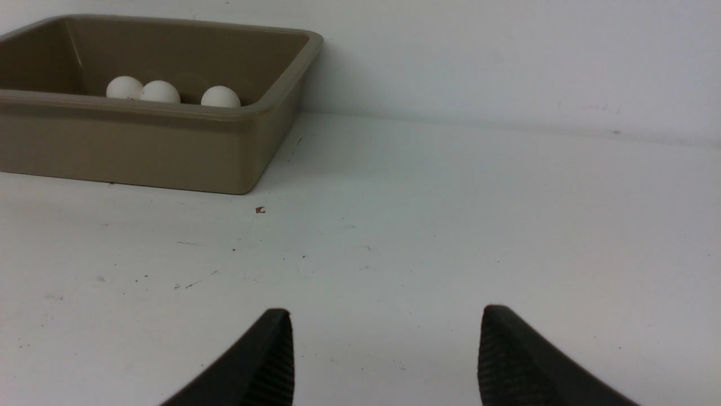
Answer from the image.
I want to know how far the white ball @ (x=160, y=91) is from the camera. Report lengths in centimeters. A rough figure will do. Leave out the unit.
53
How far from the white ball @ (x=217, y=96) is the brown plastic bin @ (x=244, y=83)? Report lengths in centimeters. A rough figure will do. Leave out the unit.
4
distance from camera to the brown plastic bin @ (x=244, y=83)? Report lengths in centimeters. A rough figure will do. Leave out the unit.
56
